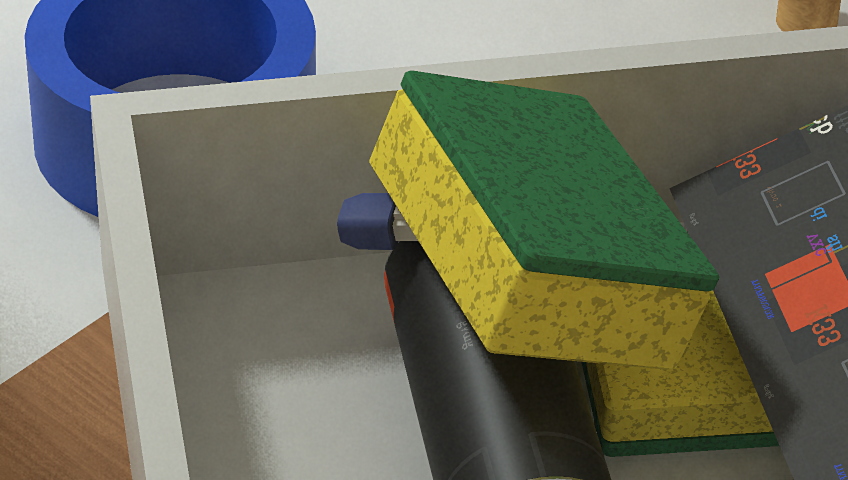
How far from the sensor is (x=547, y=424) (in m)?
0.87

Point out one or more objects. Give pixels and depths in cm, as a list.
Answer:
- sponge (541, 223): 86.7 cm

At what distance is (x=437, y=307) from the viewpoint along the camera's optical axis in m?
0.92

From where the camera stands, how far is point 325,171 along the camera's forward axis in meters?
0.98

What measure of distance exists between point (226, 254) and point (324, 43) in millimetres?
138

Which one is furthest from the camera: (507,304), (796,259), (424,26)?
(424,26)

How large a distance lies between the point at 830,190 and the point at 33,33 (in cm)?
29.0

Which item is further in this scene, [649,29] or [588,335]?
[649,29]

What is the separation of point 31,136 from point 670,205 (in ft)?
0.78

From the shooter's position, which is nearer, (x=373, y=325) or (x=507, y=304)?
(x=507, y=304)

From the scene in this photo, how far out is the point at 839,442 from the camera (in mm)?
865

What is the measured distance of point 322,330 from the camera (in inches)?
38.58

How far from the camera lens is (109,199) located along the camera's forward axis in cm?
91.8

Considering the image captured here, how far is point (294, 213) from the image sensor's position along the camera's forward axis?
39.04 inches

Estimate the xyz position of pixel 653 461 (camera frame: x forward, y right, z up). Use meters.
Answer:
(0.936, 0.075, -0.072)

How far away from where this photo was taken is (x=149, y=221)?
0.98 metres

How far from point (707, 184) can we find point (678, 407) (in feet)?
0.30

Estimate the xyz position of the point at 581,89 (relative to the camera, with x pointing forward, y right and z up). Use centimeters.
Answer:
(97.8, 5.3, 5.1)
